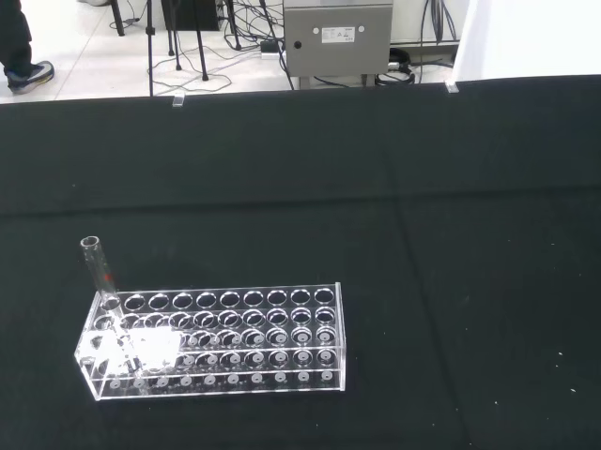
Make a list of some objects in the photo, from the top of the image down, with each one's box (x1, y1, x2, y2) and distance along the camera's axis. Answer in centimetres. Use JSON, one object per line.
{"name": "gray metal control box", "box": [284, 0, 393, 77], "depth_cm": 217.6}
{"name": "clear acrylic test tube rack", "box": [75, 283, 346, 400], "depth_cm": 56.6}

